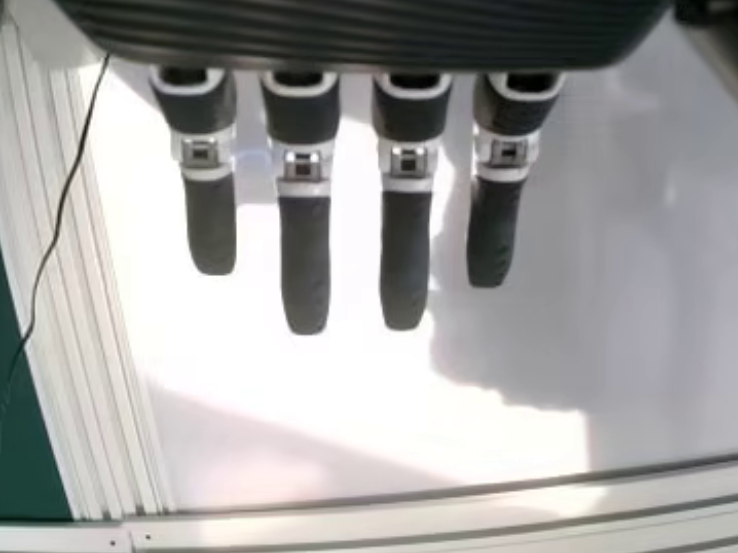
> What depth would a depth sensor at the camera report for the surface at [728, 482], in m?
0.639 m
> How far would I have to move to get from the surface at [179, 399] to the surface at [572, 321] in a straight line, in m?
0.316 m
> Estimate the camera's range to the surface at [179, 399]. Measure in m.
0.640 m
